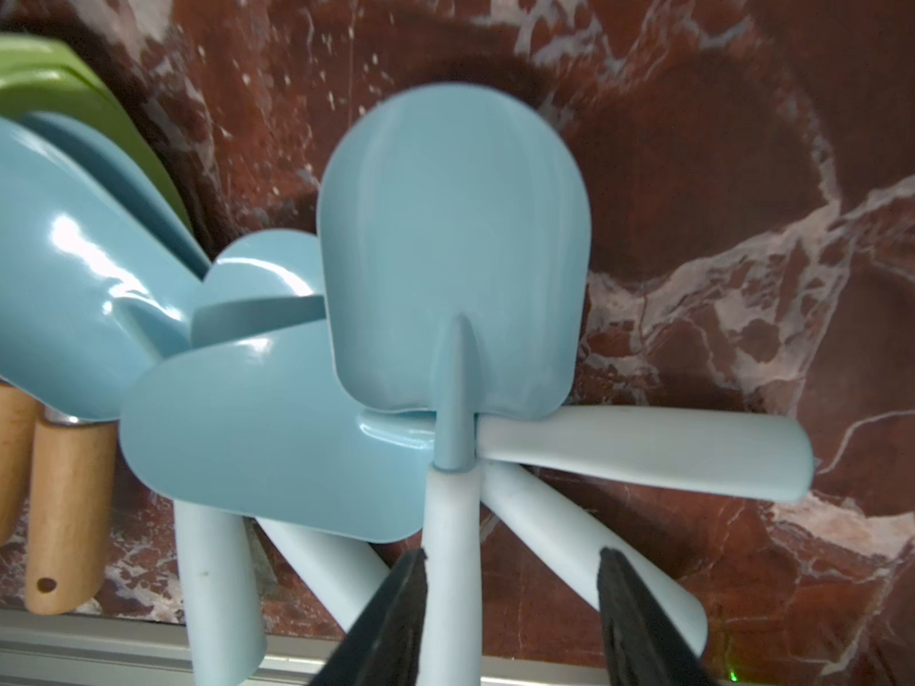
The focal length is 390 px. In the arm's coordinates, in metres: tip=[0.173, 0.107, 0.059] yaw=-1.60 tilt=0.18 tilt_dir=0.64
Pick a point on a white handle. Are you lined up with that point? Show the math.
White handle: pixel (565, 537)
Where the gripper would land: (525, 472)
Gap right in the picture ≈ 0.014 m
Gap up in the picture ≈ -0.019 m
Picture right, in the arm's axes = (cos(yaw), sin(yaw)) = (cos(-1.60), sin(-1.60)) = (-0.029, -1.000)
Picture up, in the arm's axes = (-sin(yaw), cos(yaw)) = (1.000, -0.029)
Move = gap right × picture right + gap up × picture up = 0.014 × (-0.029, -1.000) + (-0.019) × (1.000, -0.029) = (-0.019, -0.013) m
New position = tip + move = (0.173, 0.107) + (-0.019, -0.013) = (0.154, 0.094) m
Distance to move = √((-0.019)² + (-0.013)²) = 0.023 m
Lined up (within 0.02 m)? 0.023 ≥ 0.02, so no
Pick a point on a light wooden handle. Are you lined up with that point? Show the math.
Light wooden handle: pixel (74, 451)
Where the gripper would land: (525, 472)
Gap right in the picture ≈ -0.174 m
Gap up in the picture ≈ -0.006 m, ignoring height (the point only appears above the landing spot because of the viewpoint)
Picture right, in the arm's axes = (cos(yaw), sin(yaw)) = (cos(-1.60), sin(-1.60)) = (-0.029, -1.000)
Picture up, in the arm's axes = (-sin(yaw), cos(yaw)) = (1.000, -0.029)
Move = gap right × picture right + gap up × picture up = -0.174 × (-0.029, -1.000) + (-0.006) × (1.000, -0.029) = (-0.001, 0.174) m
New position = tip + move = (0.173, 0.107) + (-0.001, 0.174) = (0.172, 0.281) m
Distance to move = √((-0.001)² + 0.174²) = 0.174 m
Lined up (within 0.02 m)? 0.174 ≥ 0.02, so no
